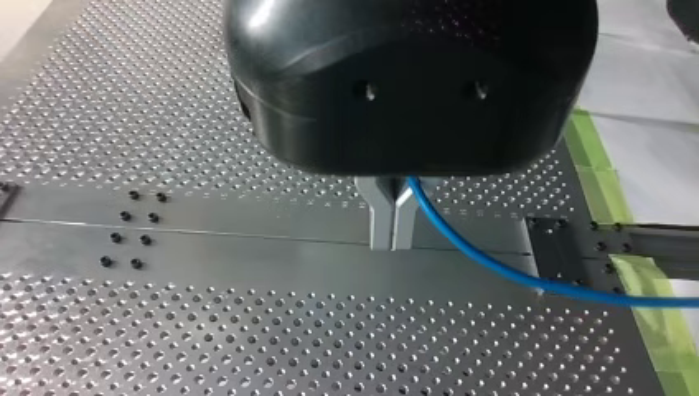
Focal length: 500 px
With the spot at (454, 306) as zero, what's the depth of the spot at (53, 126) (mm)?
Looks like 123 mm.
Camera distance of the spot at (147, 139) (mm)?
626 mm, roughly.
Checking: how far is the spot at (469, 238) from my camera right now (mm)?
Maybe 563 mm.
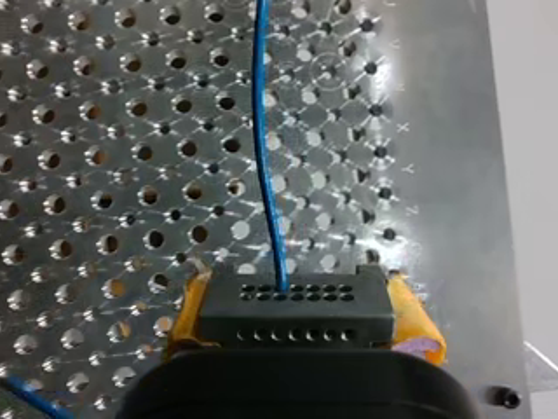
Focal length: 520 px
Camera distance of the spot at (462, 171) (mm)?
255 mm, roughly.
Checking: how far is the spot at (4, 278) from my camera right now (mm)?
Maybe 233 mm.
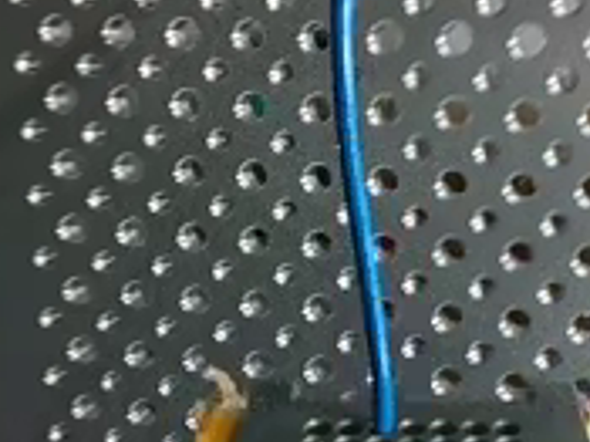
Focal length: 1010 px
Camera distance of the spot at (5, 38) (mm)?
322 mm, roughly.
Checking: how far is the spot at (48, 271) from my camera right now (mm)?
Maybe 334 mm.
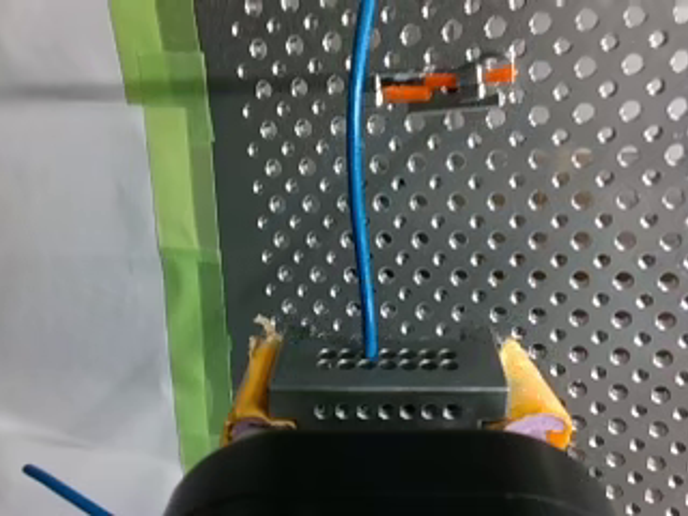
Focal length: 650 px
Camera distance of the spot at (325, 306) (mm)?
369 mm, roughly.
Checking: how far is the spot at (312, 304) from my camera right now (mm)?
Maybe 371 mm.
